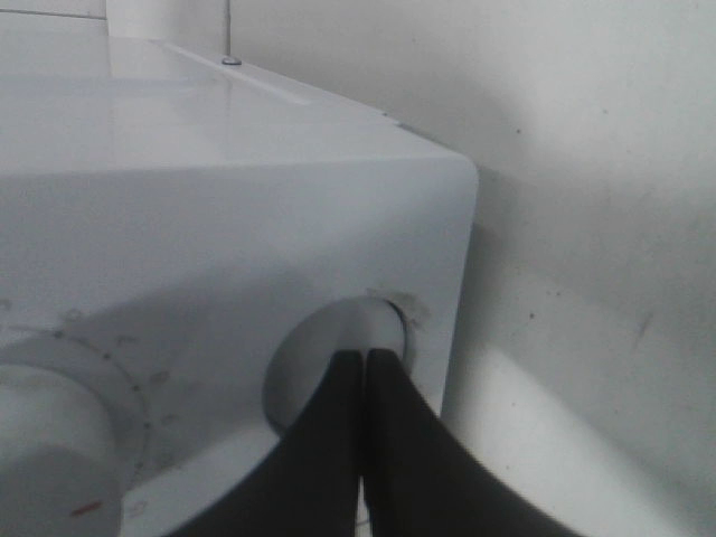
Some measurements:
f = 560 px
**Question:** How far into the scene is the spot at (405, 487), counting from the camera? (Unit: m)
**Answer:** 0.071

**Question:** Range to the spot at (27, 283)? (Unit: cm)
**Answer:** 8.4

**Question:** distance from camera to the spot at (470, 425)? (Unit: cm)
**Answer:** 15.7

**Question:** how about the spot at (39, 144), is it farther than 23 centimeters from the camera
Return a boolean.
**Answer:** false

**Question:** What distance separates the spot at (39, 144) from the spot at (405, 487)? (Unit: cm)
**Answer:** 7.9

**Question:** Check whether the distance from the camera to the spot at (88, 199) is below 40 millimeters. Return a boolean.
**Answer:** false

